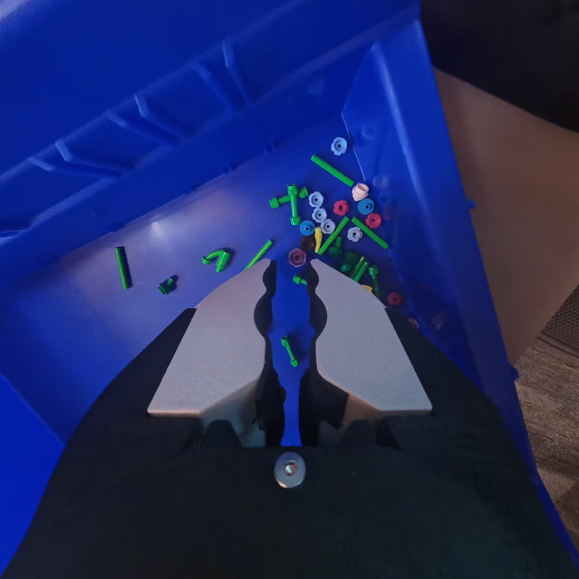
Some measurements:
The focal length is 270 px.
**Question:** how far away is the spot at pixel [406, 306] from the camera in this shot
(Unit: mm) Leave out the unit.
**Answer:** 153

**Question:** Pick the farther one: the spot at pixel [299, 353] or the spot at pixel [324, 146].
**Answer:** spot at pixel [299, 353]

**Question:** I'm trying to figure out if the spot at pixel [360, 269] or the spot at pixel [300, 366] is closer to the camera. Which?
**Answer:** spot at pixel [360, 269]

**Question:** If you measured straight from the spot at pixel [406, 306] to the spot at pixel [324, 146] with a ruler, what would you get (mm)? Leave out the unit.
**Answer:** 96

